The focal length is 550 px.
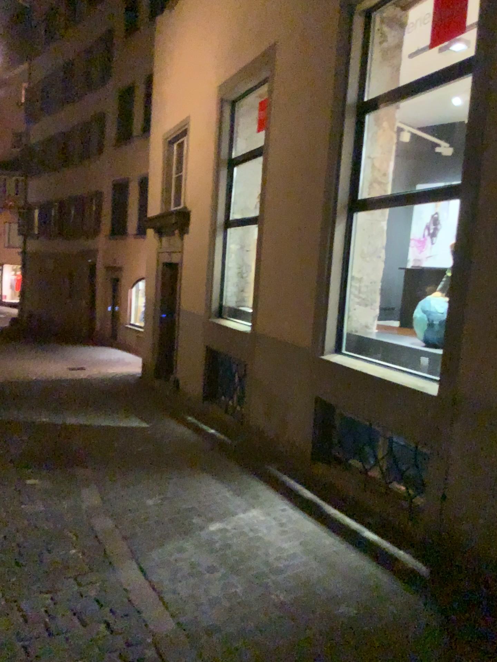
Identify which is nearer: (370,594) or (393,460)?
(370,594)

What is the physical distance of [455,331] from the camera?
11.4 feet

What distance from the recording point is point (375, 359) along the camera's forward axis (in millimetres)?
4711

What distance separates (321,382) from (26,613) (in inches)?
116

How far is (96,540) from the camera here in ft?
12.0

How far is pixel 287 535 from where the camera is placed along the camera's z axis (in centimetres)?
385

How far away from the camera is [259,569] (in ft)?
11.0

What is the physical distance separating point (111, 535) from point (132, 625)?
1060mm

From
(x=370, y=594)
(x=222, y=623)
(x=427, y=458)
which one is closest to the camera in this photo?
(x=222, y=623)

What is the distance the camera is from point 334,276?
497 cm

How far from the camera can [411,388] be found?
389cm

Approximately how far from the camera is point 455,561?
3.42 metres

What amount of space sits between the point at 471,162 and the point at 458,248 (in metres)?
0.52

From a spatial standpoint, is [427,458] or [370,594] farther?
[427,458]

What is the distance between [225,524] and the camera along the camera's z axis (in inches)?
157

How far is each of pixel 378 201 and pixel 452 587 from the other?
2.83 m

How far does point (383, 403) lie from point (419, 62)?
2.59 metres

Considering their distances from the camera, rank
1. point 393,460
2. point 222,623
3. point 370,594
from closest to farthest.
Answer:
point 222,623, point 370,594, point 393,460

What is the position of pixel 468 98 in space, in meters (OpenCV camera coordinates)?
(1.36, -1.39, 3.38)

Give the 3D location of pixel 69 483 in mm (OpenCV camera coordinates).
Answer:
(-1505, 1356, 4648)

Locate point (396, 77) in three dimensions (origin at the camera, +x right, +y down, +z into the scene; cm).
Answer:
(122, -202, 450)

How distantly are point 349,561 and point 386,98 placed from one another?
3.55 m

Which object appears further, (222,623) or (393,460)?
(393,460)
